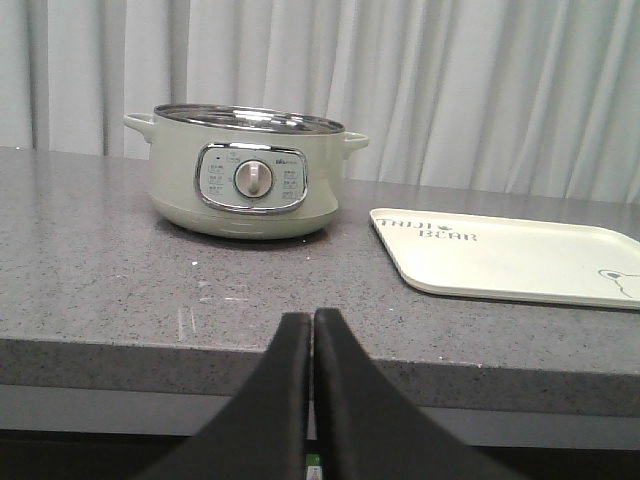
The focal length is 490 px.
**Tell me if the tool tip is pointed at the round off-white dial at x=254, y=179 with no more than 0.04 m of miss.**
No.

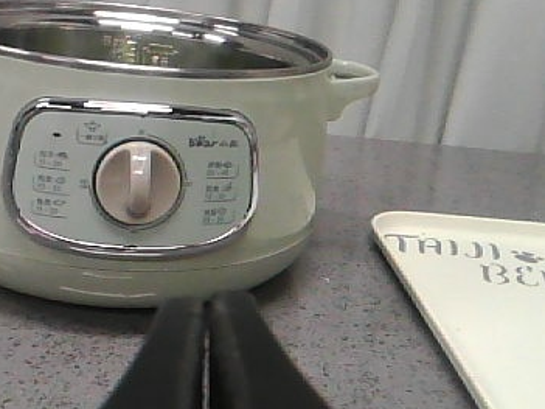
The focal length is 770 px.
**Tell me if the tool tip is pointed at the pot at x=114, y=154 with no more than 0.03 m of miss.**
No.

